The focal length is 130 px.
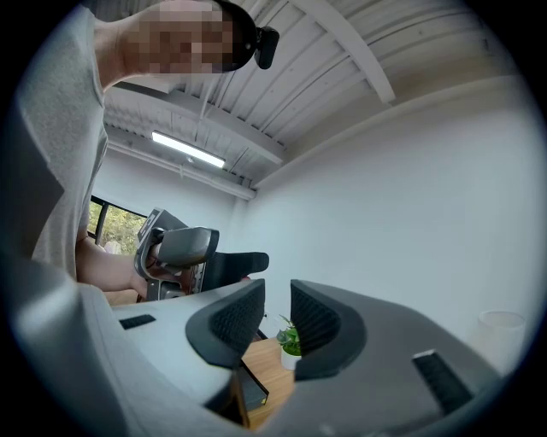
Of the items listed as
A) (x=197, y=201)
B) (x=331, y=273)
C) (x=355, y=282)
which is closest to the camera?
(x=355, y=282)

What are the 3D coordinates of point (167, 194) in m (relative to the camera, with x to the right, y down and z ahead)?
(-2.384, -0.522, 2.341)

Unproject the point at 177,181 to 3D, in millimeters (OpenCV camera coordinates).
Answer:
(-2208, -825, 2456)

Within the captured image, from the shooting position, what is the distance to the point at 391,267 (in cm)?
64.3

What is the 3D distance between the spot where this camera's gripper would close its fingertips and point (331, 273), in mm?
1093

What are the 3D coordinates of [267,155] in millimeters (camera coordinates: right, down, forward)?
(-104, -923, 1804)

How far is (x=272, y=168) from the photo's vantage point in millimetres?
2169

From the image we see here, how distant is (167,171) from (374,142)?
3.658 meters

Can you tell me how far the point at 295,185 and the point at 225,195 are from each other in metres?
1.999

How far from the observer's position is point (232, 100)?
1250mm

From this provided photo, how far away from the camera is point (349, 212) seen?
100.5 centimetres

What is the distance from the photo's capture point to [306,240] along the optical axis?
1309 millimetres

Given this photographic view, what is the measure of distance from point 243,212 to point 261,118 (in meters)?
1.959

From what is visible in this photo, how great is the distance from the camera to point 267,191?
227.9cm

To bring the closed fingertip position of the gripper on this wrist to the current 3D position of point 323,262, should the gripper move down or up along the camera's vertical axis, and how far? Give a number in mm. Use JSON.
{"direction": "down", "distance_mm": 349}

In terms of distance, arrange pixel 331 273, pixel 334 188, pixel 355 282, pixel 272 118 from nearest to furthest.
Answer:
pixel 355 282, pixel 331 273, pixel 334 188, pixel 272 118

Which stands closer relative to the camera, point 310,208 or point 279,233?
point 310,208

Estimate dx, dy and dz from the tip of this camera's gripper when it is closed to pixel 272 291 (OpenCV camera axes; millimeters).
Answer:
(-27, 866, 1367)

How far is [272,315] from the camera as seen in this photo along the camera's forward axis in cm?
133.8

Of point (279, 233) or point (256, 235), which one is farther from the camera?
point (256, 235)

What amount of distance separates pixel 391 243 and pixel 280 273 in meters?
1.160

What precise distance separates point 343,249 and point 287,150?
1.647 meters

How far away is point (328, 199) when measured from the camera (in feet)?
4.005

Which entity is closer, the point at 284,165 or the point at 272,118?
the point at 272,118

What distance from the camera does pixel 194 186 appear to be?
104.38 inches

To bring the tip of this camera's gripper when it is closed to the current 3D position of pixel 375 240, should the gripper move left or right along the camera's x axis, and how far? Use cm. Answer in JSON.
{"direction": "right", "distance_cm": 72.8}

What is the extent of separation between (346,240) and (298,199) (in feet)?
2.586
